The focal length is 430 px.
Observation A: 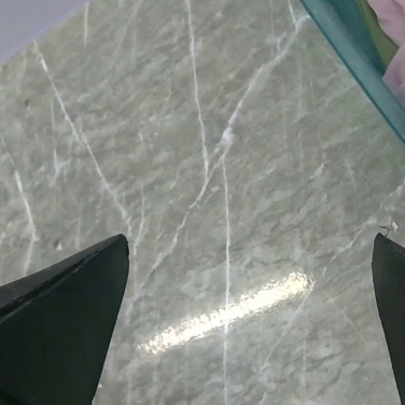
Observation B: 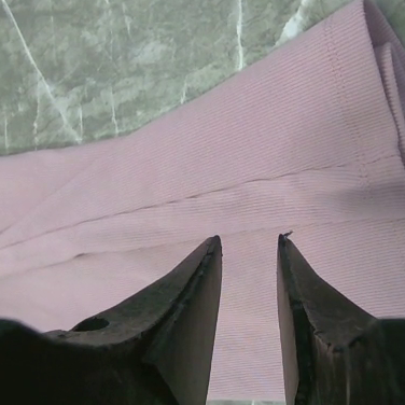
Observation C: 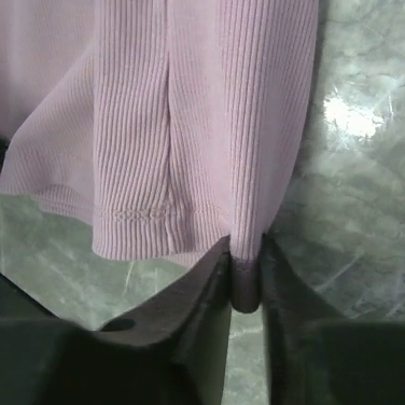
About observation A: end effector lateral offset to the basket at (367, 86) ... Right: 8 cm
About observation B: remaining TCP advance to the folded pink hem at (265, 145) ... 6 cm
